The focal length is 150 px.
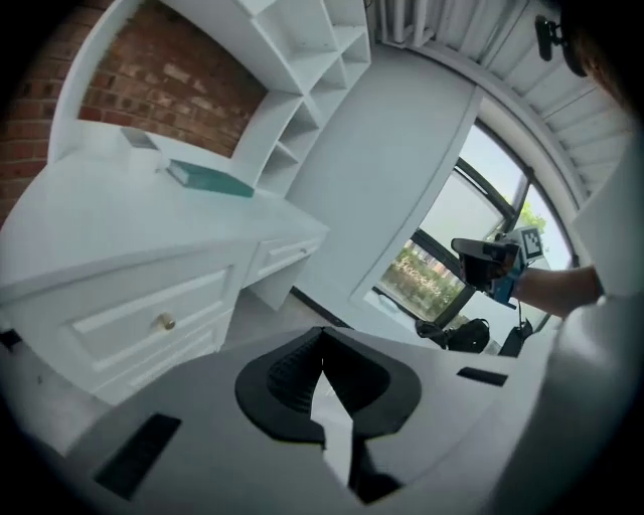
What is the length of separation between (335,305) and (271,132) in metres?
1.28

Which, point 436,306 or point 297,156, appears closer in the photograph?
point 297,156

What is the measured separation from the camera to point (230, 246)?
0.23 m

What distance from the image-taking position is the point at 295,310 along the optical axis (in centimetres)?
122.4

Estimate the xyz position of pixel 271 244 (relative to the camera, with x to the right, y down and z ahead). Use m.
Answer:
(-0.121, -0.027, 0.361)

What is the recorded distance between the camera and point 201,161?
0.47m

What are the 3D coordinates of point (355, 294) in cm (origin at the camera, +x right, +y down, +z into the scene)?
(28.9, 31.8, 121.9)

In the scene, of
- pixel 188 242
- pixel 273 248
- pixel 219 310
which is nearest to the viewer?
pixel 188 242

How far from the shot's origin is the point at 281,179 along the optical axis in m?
0.87

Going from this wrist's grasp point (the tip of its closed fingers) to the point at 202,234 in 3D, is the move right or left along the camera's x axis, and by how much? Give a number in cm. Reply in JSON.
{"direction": "left", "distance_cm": 18.5}

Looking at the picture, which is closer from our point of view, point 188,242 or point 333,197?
point 188,242

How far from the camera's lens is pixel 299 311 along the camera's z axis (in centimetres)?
123.5

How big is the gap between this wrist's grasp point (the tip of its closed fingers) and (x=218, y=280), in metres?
0.23

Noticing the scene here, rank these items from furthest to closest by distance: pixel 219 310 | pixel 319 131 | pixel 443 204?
pixel 443 204, pixel 319 131, pixel 219 310

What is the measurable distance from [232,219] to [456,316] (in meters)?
2.01

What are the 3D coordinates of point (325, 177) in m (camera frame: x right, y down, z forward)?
(0.037, -0.611, 1.104)

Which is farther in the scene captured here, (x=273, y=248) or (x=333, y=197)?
(x=333, y=197)

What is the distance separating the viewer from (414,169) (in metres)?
0.92

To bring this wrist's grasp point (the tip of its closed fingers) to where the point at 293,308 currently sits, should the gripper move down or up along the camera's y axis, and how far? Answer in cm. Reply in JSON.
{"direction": "down", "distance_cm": 38.8}

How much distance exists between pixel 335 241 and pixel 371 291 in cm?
63.9

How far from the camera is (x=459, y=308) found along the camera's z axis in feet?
3.90

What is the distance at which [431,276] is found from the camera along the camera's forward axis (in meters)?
1.34

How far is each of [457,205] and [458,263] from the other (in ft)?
1.86

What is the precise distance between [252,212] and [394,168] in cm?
105.8

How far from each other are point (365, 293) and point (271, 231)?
3.404 ft

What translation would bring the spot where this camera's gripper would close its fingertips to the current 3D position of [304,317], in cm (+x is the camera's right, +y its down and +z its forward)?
(-14.4, 46.0, 109.9)

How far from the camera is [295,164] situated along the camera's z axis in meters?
0.83
